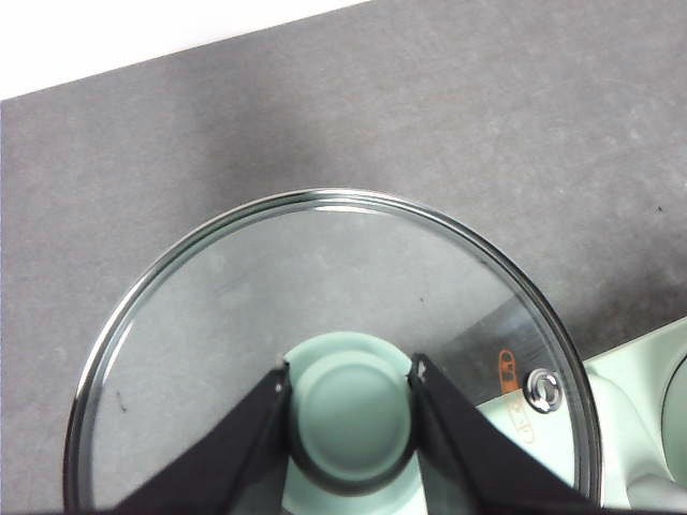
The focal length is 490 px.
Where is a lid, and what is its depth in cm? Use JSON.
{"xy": [287, 270], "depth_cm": 17.1}
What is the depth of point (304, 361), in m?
0.111
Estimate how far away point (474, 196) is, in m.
0.412
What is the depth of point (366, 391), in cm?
10.6
